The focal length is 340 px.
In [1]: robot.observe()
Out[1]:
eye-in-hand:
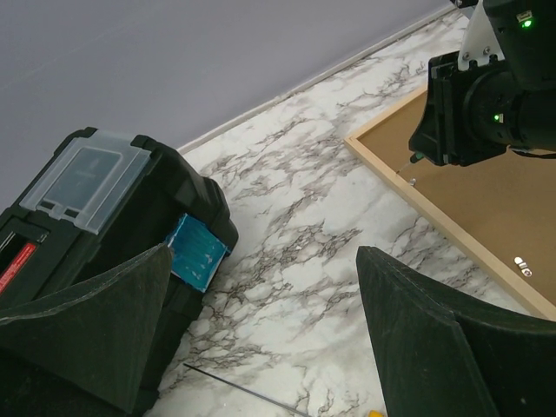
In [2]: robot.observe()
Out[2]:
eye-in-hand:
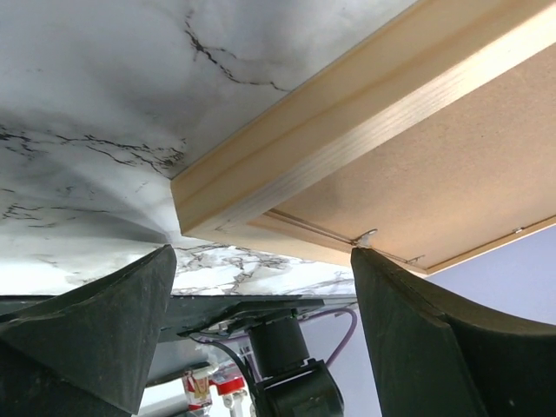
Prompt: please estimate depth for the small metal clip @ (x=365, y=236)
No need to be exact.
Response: 201 mm

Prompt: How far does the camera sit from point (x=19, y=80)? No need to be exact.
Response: 65 mm

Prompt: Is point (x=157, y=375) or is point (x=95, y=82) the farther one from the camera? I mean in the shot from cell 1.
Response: point (x=95, y=82)

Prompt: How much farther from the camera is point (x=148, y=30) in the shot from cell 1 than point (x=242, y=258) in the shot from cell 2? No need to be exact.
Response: 305 mm

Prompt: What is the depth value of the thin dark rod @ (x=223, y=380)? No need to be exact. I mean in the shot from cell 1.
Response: 419 mm

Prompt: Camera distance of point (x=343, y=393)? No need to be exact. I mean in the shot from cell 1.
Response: 377 mm

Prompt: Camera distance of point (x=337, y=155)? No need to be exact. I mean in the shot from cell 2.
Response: 83 mm

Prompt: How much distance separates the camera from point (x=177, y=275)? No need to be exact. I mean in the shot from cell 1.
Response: 377 mm

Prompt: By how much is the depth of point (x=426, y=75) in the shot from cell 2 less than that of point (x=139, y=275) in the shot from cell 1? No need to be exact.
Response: 47 mm

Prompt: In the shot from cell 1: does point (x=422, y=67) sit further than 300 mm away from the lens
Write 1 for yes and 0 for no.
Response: 1

